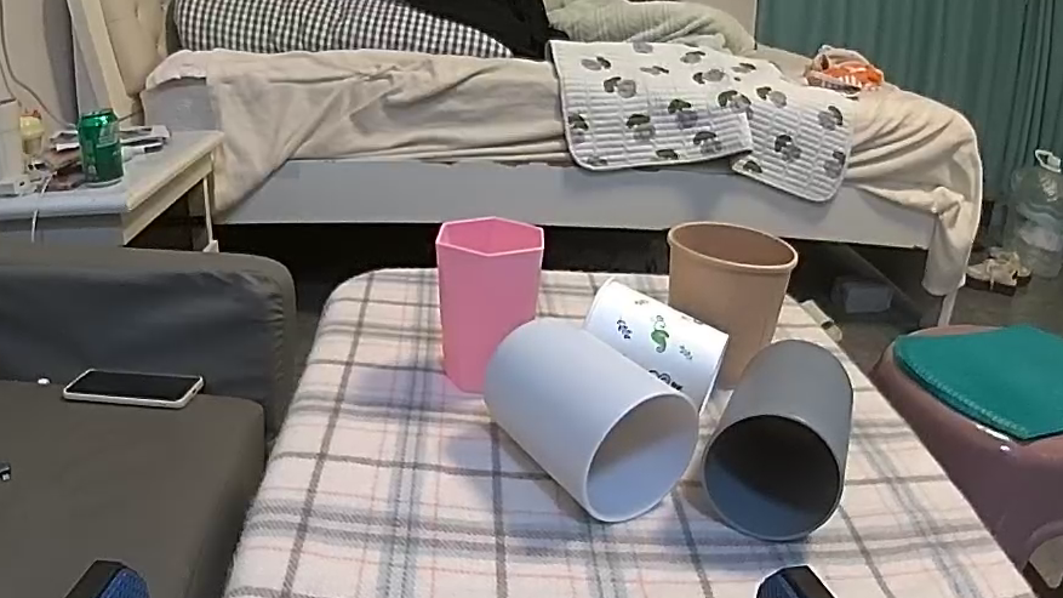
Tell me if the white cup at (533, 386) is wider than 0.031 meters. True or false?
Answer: true
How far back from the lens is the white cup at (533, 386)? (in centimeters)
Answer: 36
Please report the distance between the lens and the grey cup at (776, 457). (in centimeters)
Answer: 39
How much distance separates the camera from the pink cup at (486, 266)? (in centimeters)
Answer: 42
